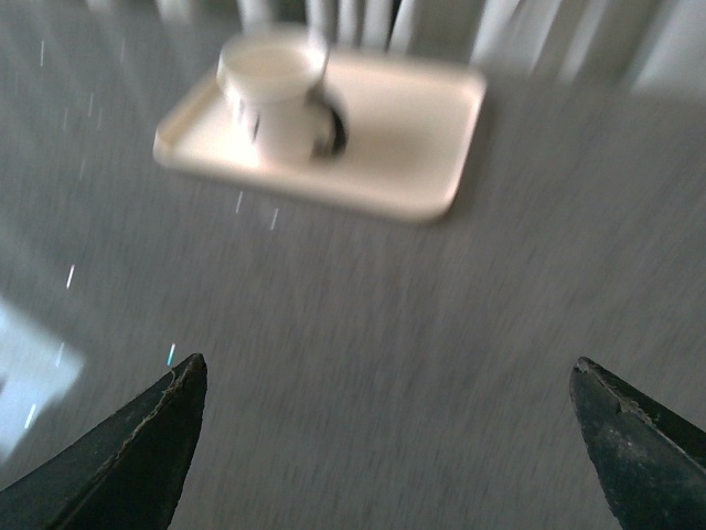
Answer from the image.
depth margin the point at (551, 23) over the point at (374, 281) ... 13.1 cm
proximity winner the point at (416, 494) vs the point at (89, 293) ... The point at (416, 494)
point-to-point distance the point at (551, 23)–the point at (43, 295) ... 52.9 cm
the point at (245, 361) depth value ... 29.0 cm
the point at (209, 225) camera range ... 34.7 cm
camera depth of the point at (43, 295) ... 31.8 cm
